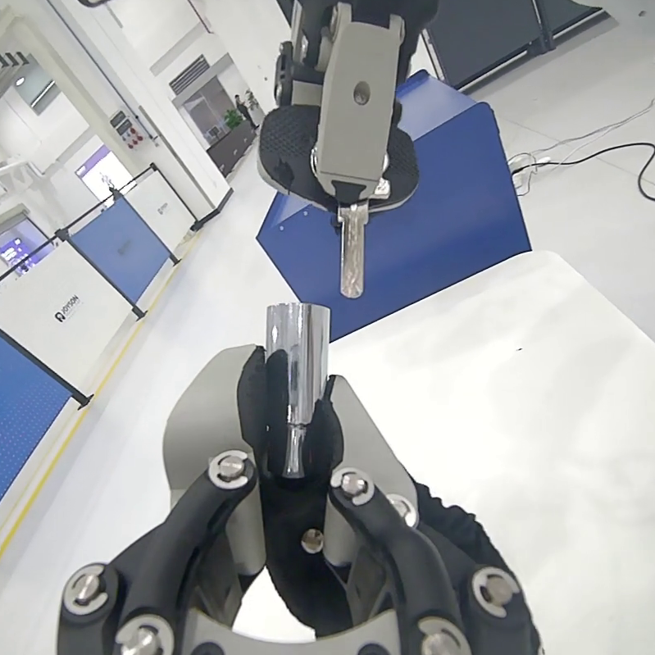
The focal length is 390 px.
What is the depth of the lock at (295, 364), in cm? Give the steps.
Physical size ≈ 5.1 cm
Endpoints: (290, 476), (299, 303)
Apparent size = √((299 - 290)² + (476 - 303)²) = 173 px
Depth = focal length · physical size / apparent size = 390 · 5.1 / 173 = 11.5 cm
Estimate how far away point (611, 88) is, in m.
2.055
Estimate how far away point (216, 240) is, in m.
5.061
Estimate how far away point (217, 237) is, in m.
5.147
